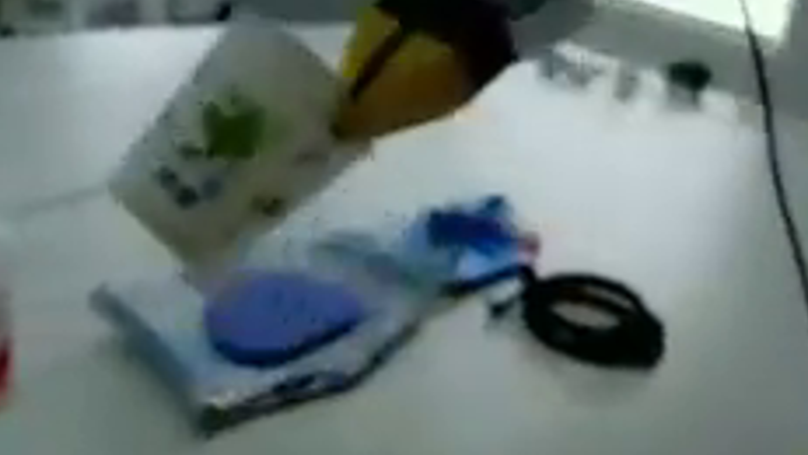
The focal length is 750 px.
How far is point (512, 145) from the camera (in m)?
0.939
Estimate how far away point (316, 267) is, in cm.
50.8
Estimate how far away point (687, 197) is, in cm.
86.2
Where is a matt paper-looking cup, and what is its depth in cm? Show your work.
Pixel: (236, 152)
Edge pixels: (153, 233), (323, 62)
Size in pixels = √((323 − 153)² + (233 − 62)²) = 241 px
Physical size ≈ 8.3 cm
Depth = focal length × physical size / size in pixels = 750 × 8.3 / 241 = 25.8 cm
